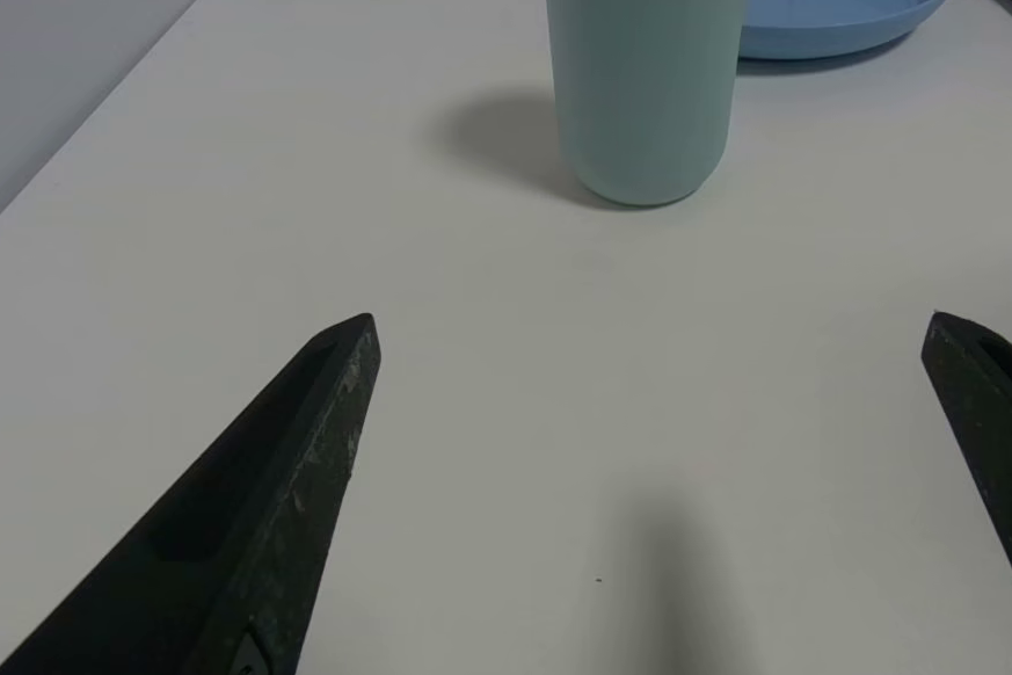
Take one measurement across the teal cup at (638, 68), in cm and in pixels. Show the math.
Real size ≈ 6.5 cm
Opposite edges: (552, 68), (736, 68)
Size in pixels = 736 − 552 = 184 px
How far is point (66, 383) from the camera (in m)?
0.242
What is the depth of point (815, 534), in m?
0.193
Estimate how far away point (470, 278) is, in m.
0.270
